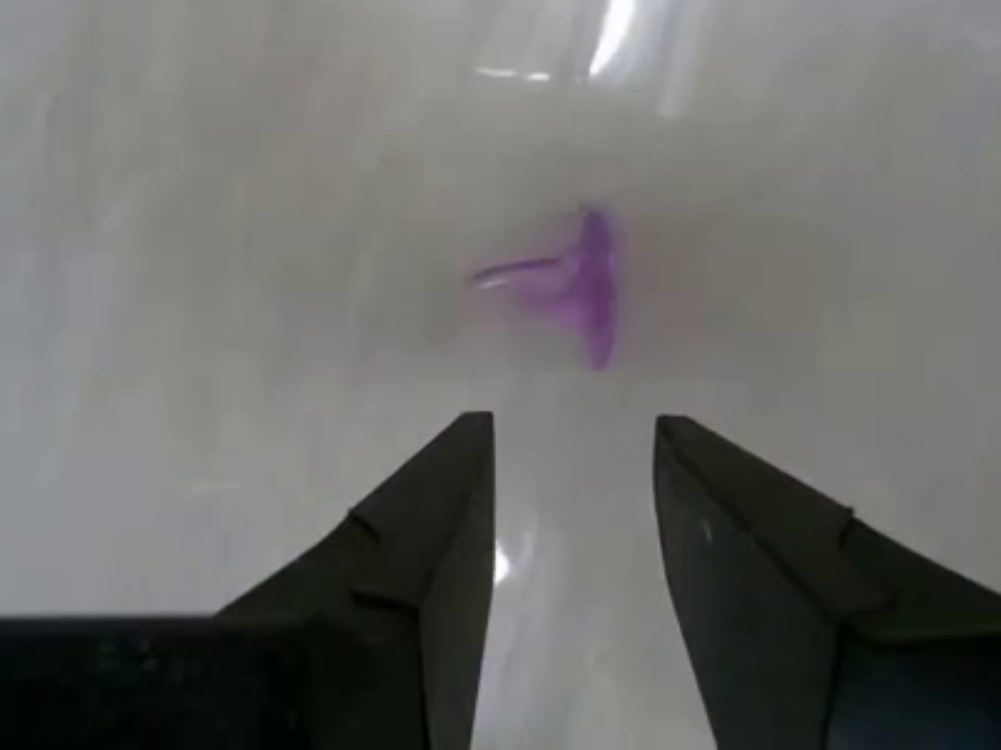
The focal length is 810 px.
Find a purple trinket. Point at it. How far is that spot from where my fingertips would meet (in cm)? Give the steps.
Where the fingertips would meet: at (580, 449), depth ≈ 11.0 cm
Purple trinket: at (573, 285), depth ≈ 12.1 cm
Ahead = object depth − fingertip depth = 12.1 − 11.0 = 1.1 cm
Right of the fingertips ≈ 0.0 cm
Down from the fingertips ≈ -2.3 cm
Straight-line distance = √(ahead² + right² + down²) = √(1.1² + 0.0² + (-2.3)²) = 2.5 cm
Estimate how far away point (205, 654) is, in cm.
3.5
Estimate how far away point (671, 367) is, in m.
0.128
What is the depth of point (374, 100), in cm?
10.8
